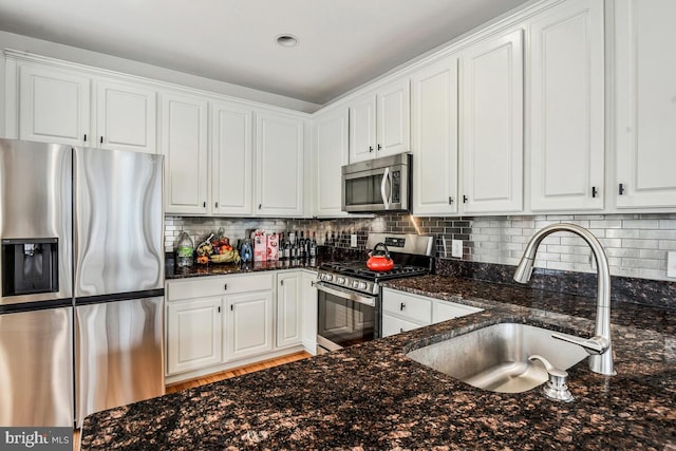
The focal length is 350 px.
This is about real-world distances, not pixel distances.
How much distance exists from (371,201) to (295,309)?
126 cm

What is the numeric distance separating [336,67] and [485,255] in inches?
78.9

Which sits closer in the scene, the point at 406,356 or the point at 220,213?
the point at 406,356

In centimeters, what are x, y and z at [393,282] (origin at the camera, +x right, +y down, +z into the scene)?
(36, 38, 231)

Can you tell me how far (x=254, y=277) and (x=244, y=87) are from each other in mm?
1926

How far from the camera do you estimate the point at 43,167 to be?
2.01 meters

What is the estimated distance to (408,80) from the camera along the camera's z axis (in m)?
2.57

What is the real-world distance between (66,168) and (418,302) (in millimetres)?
2232

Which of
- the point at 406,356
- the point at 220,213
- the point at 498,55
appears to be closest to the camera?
the point at 406,356

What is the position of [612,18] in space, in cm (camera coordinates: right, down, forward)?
(124, -94, 159)

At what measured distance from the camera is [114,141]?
8.71 ft

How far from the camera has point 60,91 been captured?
2.45 m

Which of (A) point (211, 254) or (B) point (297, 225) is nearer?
(A) point (211, 254)

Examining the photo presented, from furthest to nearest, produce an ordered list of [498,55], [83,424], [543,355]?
[498,55] > [543,355] > [83,424]

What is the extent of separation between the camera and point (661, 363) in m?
0.98

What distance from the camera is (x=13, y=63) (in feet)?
7.55

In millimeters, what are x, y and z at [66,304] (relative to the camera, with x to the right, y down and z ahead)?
(-1612, 470, 2082)

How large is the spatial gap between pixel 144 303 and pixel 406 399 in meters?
2.13

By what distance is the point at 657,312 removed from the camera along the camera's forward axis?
1563 millimetres

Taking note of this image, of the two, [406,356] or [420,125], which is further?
[420,125]

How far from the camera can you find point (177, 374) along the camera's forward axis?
2.74 metres

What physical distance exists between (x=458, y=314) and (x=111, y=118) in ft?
9.12

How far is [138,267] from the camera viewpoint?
2.30 meters
